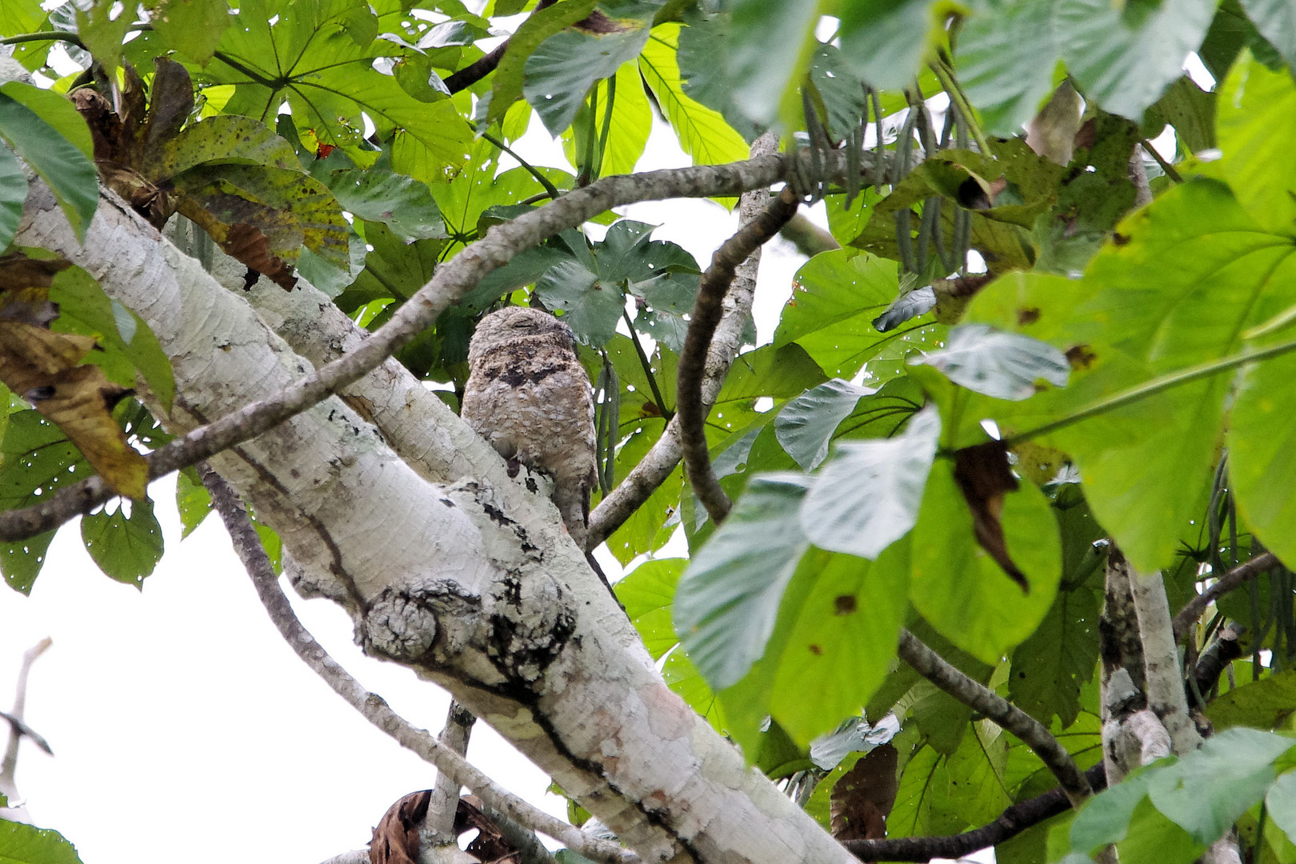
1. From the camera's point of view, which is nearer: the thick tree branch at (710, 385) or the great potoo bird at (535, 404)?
the great potoo bird
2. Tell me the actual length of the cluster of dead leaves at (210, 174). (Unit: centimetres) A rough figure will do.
49 centimetres
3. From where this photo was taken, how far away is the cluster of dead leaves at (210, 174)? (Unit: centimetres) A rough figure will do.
256 centimetres
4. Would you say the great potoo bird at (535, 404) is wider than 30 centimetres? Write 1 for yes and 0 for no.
0
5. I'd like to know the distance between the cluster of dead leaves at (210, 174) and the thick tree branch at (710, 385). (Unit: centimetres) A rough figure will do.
107 centimetres
